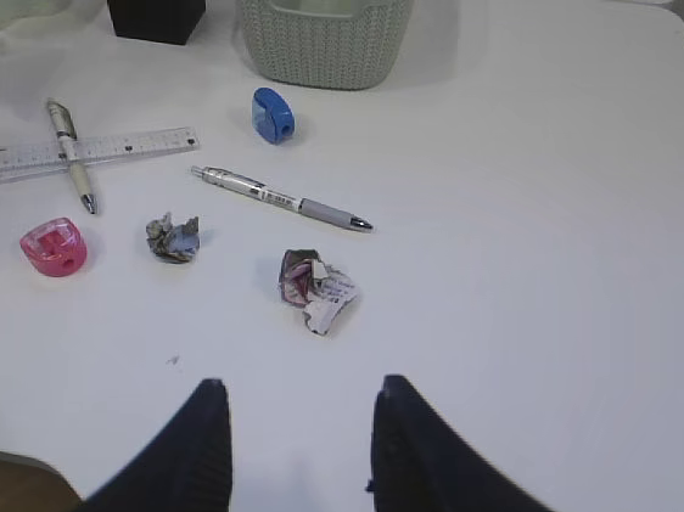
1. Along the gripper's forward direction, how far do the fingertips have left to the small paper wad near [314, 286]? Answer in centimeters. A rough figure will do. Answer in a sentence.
The approach depth from the fingertips to the small paper wad near [314, 286] is about 25 centimeters.
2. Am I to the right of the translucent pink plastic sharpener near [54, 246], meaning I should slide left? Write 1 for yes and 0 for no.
1
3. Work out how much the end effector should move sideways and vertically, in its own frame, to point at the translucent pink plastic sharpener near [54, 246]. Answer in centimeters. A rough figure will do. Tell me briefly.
It's 16 centimeters left and 8 centimeters down.
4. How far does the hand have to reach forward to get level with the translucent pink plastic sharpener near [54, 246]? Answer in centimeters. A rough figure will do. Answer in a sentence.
In the gripper's forward direction, the gap from the tips to the translucent pink plastic sharpener near [54, 246] measures 28 centimeters.
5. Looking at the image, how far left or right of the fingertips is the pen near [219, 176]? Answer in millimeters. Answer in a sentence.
I need to move sideways to line up with the pen near [219, 176], and the move is 54 millimeters left.
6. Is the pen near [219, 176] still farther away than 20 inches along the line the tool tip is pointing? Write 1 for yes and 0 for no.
0
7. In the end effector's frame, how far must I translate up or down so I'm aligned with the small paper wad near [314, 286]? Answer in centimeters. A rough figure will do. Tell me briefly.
You'd move 10 centimeters down.
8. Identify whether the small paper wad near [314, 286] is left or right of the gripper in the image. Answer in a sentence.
With the gripper as reference, the small paper wad near [314, 286] sits to the right.
